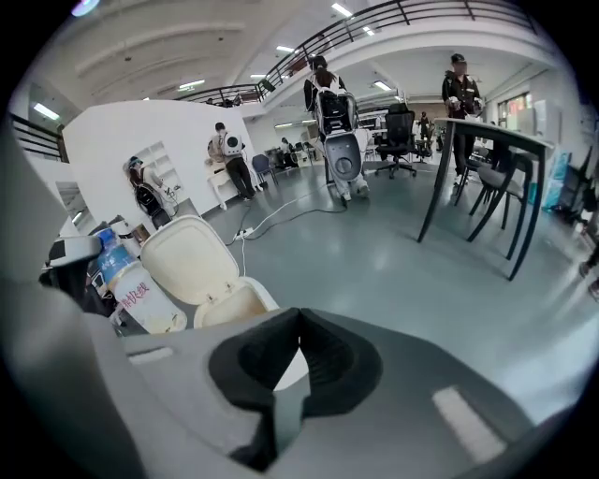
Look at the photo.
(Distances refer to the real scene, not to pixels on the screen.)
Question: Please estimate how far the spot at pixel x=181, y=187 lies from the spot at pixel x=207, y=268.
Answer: 3.12 metres

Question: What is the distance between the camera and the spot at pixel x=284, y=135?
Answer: 6.13 metres

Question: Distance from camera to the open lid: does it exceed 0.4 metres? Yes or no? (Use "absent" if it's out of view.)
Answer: no

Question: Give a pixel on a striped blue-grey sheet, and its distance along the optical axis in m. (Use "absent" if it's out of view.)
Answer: absent

